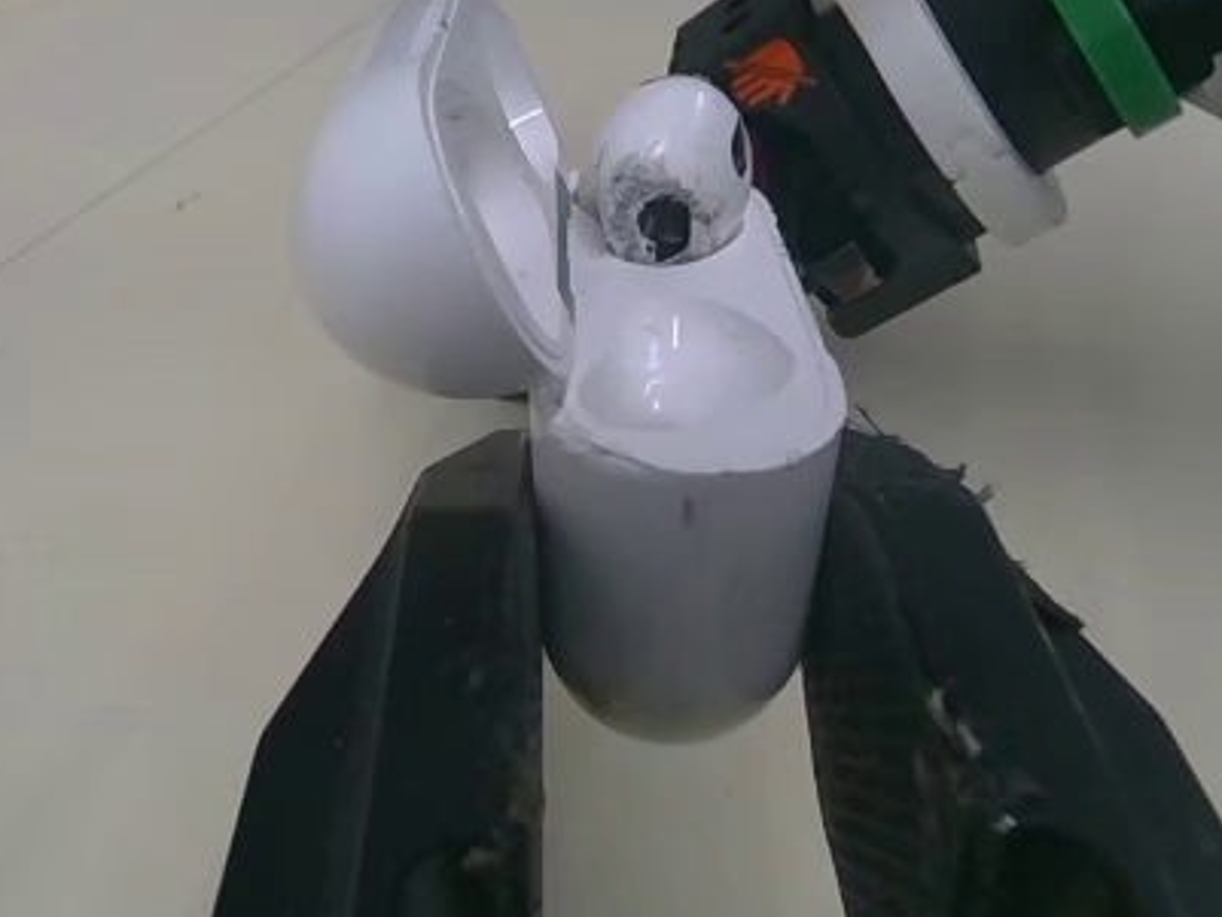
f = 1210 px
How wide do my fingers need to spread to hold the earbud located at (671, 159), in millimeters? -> Around 11 mm across.
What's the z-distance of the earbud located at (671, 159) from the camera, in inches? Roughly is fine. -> I'd estimate 3 in.
